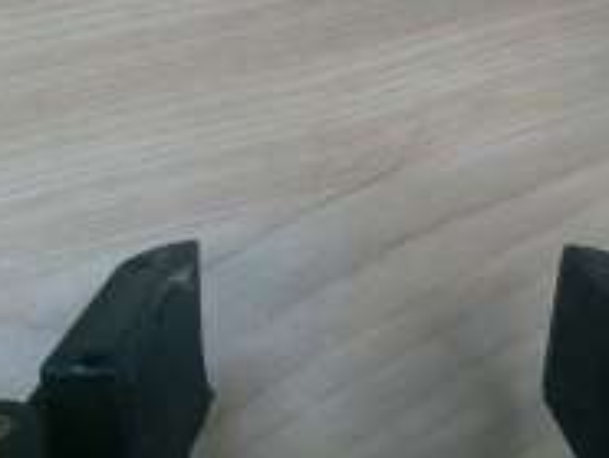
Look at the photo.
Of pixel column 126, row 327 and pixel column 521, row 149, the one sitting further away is pixel column 521, row 149.
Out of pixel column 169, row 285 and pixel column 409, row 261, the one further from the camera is pixel column 409, row 261.
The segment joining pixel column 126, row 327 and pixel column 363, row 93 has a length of 82 mm.
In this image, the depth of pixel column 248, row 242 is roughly 126 mm.
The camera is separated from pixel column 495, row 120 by 138 mm.
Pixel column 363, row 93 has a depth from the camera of 141 mm.
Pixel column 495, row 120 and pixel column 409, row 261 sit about 35 mm from each other.
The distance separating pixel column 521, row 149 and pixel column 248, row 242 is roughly 54 mm.
